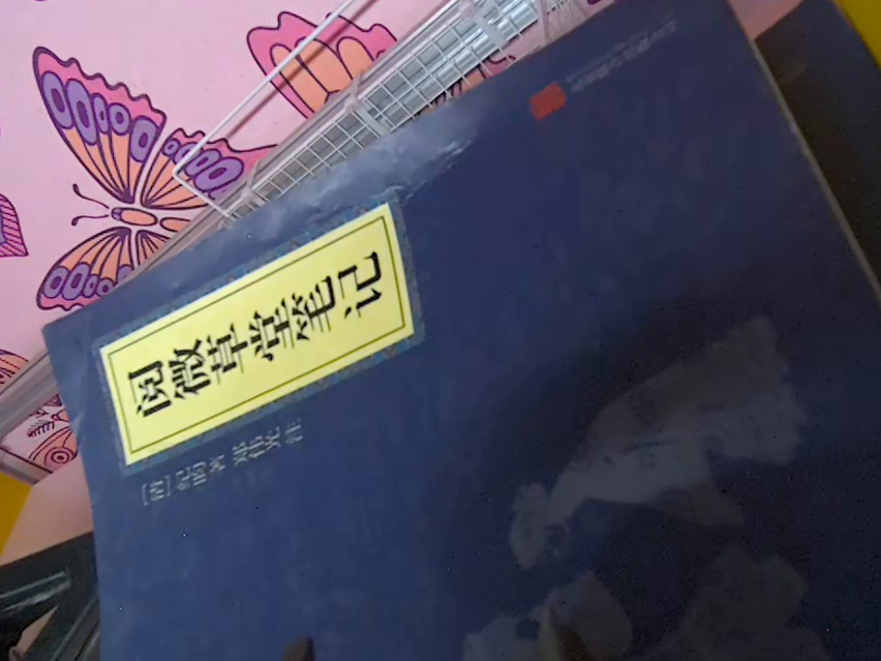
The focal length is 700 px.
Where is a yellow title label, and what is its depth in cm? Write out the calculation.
Pixel: (319, 310)
Opposite edges: (231, 282), (288, 394)
Apparent size = √((288 − 231)² + (394 − 282)²) = 126 px
Actual size ≈ 2.7 cm
Depth = focal length × actual size ÷ apparent size = 700 × 2.7 ÷ 126 = 15.0 cm
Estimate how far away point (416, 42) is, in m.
0.400
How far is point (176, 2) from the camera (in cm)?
42.1
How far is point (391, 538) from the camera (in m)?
0.120
